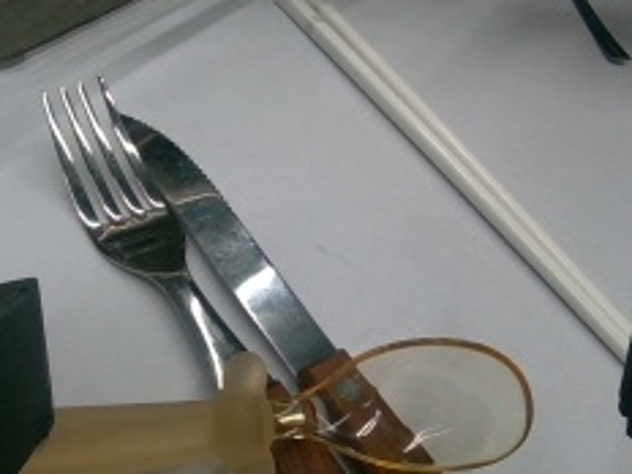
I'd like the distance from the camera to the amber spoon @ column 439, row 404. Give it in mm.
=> 143
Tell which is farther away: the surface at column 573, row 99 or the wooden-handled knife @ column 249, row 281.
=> surface at column 573, row 99
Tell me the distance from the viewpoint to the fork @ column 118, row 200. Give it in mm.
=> 164
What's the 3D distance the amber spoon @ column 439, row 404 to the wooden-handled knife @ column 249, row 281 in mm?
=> 56
